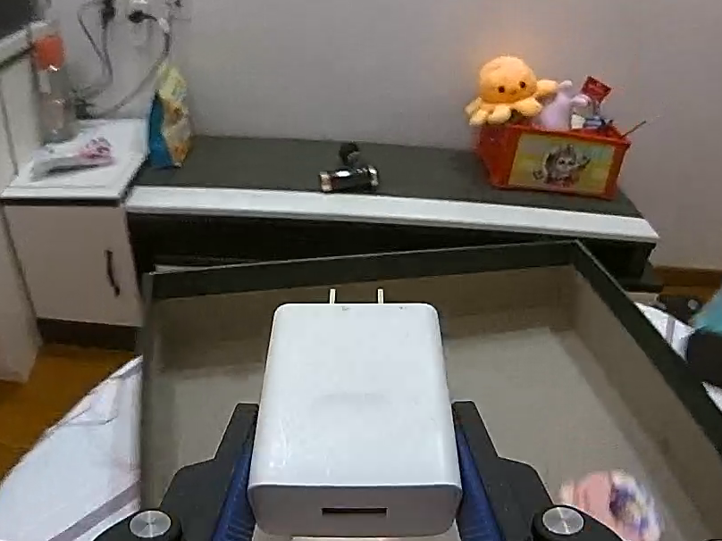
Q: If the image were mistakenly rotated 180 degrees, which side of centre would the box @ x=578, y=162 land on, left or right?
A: left
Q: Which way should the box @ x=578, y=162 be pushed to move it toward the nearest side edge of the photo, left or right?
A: right
